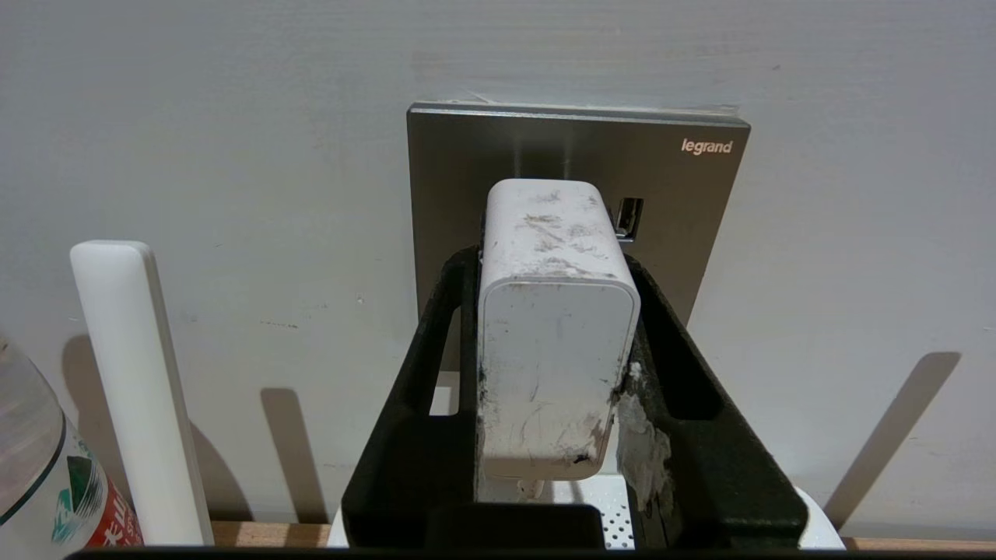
Q1. the adapter, width
I need it in inches.
A1. 1.2 in or so.

Q2. Compute the depth of the wall socket in camera coordinates. I need it in inches.
A2. Close to 5.3 in.

Q3. I want to know how far the adapter is from the camera. I need it in inches.
A3. 3.9 in or so.

Q4. Next: overall length of the adapter. I need it in inches.
A4. Best guess, 2.8 in.

